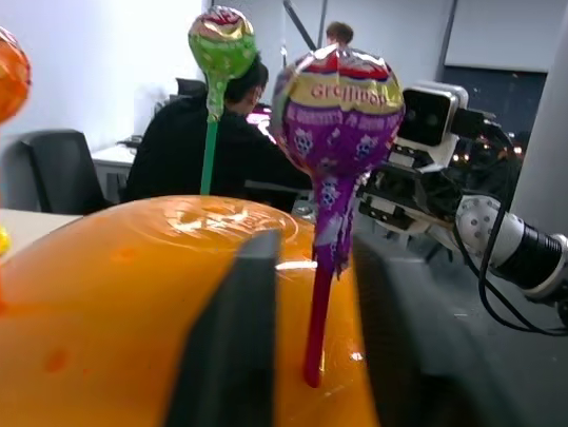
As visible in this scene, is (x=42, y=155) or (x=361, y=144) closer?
(x=361, y=144)

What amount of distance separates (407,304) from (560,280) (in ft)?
1.245

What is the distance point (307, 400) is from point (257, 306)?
0.040 metres

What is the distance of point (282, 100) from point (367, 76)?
0.019 metres

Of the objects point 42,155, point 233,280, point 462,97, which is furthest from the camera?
point 42,155

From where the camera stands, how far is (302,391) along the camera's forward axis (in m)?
0.097

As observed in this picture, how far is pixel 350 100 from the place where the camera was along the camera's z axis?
90 millimetres

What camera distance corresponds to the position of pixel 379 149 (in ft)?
0.304

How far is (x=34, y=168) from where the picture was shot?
3.346ft

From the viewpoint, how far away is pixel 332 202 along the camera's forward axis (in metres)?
0.096

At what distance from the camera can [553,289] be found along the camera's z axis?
376 mm

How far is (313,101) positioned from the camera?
9.1 centimetres

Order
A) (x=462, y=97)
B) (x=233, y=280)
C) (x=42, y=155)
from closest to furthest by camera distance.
(x=233, y=280), (x=462, y=97), (x=42, y=155)

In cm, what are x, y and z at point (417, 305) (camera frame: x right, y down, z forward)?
(2.2, 1.5, 7.0)

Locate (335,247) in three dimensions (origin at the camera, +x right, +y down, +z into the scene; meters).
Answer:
(0.011, 0.007, 0.088)

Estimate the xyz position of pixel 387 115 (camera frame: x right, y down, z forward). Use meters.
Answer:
(0.023, -0.022, 0.092)

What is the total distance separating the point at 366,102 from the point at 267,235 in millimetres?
42

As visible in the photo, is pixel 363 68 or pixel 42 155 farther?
pixel 42 155

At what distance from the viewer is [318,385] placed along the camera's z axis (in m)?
0.097

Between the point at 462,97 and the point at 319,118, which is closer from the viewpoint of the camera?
the point at 319,118

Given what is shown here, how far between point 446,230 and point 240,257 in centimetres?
32.9

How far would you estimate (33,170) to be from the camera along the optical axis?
1030 mm
